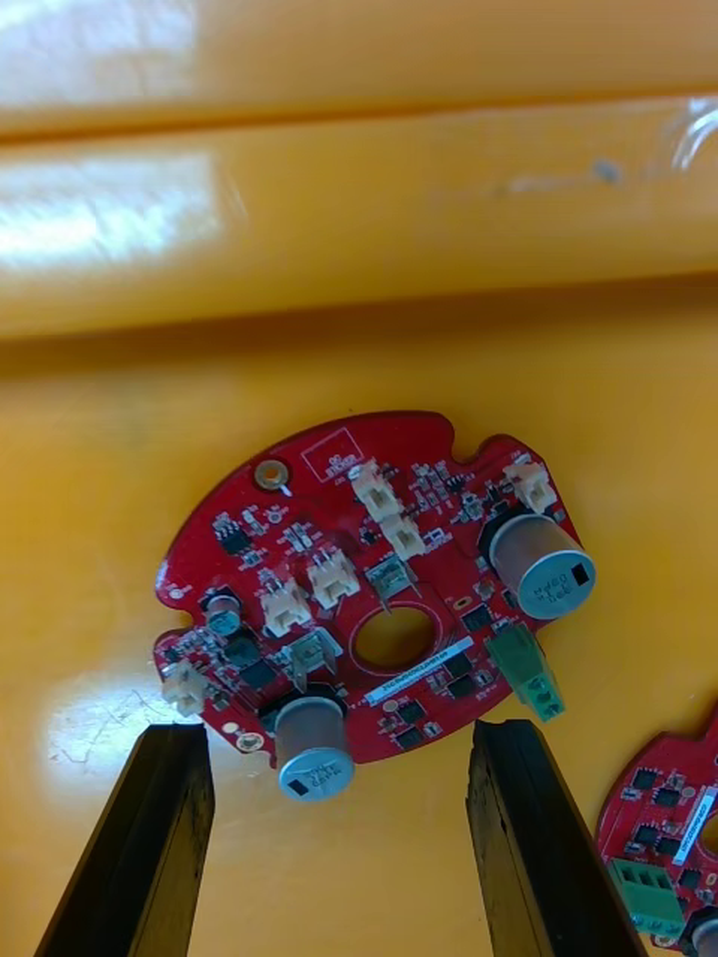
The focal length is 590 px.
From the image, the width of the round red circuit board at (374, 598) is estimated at 9.4 cm.
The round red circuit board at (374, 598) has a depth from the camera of 12.4 cm.
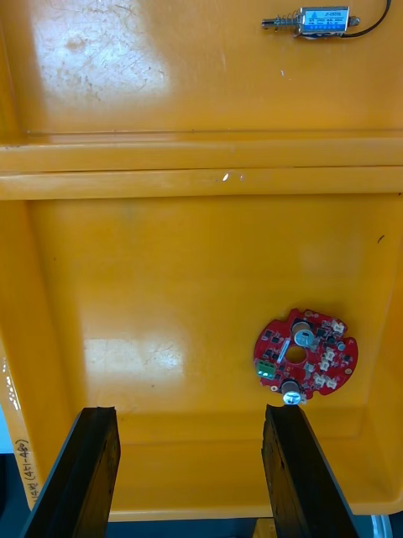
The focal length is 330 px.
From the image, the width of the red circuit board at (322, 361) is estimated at 8.9 cm.
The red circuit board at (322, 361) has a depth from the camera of 29.4 cm.
